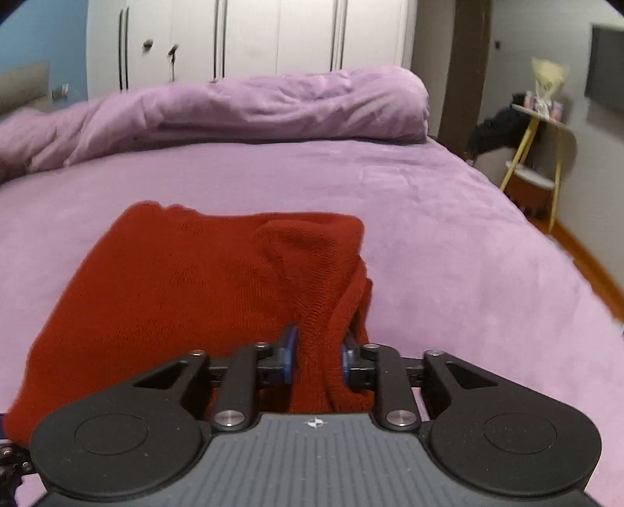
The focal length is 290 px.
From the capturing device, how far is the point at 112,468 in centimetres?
3.2

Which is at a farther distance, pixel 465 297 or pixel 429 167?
pixel 429 167

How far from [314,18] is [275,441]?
2.31m

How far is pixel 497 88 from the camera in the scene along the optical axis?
1.90 m

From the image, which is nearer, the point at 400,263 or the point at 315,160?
the point at 400,263

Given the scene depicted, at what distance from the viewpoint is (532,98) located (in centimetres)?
119.4

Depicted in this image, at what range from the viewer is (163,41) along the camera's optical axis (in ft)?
4.89

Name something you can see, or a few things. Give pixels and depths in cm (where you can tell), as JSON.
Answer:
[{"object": "rolled purple duvet", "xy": [234, 109], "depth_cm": 58.8}, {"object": "yellow-legged side table", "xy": [542, 140], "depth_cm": 145.4}, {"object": "red garment", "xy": [176, 296]}]

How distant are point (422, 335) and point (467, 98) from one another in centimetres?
320.3

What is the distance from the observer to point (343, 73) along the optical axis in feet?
2.42

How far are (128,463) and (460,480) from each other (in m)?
0.06

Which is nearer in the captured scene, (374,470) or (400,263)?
(374,470)

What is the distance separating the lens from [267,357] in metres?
0.10

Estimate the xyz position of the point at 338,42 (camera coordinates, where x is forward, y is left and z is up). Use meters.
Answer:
(1.655, -0.172, 1.597)

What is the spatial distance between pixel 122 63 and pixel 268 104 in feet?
6.94

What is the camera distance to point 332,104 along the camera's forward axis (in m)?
0.63

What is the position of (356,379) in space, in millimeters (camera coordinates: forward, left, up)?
(90, -14, -39)

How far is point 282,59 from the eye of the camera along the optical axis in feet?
5.64
